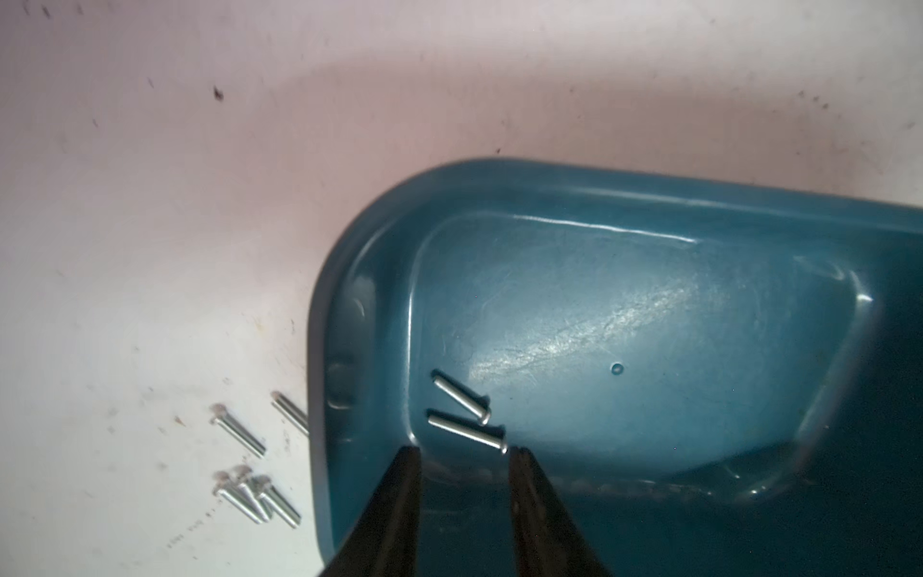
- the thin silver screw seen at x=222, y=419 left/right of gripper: left
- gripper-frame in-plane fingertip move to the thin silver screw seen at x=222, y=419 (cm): 13.0 to the left / 5.2 down
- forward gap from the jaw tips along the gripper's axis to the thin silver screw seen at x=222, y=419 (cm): 6.2
